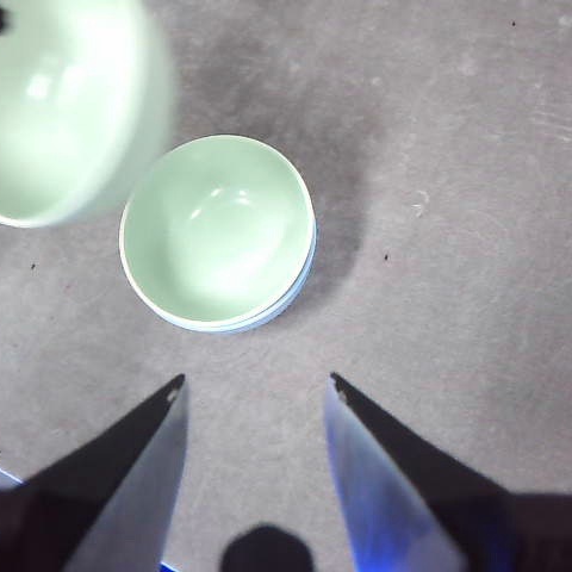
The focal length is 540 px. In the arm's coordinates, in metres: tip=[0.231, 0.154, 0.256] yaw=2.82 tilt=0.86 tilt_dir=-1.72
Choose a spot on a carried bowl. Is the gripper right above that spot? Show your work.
Carried bowl: pixel (53, 112)
Where the gripper would land: (329, 493)
Gap right in the picture ≈ -0.164 m
Gap up in the picture ≈ 0.229 m
Picture right, in the arm's axes = (cos(yaw), sin(yaw)) = (cos(2.82), sin(2.82)) = (-0.949, 0.316)
Picture up, in the arm's axes = (-sin(yaw), cos(yaw)) = (-0.316, -0.949)
Move = gap right · picture right + gap up · picture up = -0.164 · (-0.949, 0.316) + 0.229 · (-0.316, -0.949) = (0.083, -0.269) m
Goal = tip + move = (0.231, 0.154) + (0.083, -0.269) = (0.314, -0.115) m
Length of the move = √(0.083² + (-0.269)²) = 0.282 m
Lined up (within 0.02 m)? 0.282 ≥ 0.02, so no
